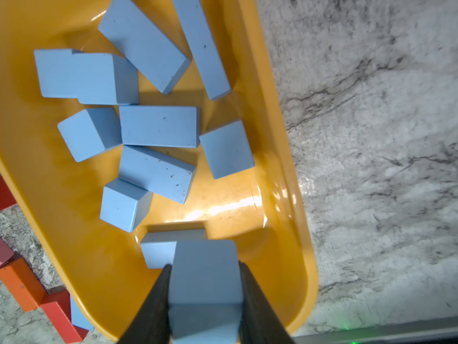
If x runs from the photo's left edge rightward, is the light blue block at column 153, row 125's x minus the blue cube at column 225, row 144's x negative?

Yes

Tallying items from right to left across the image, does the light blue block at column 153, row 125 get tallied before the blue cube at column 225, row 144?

No

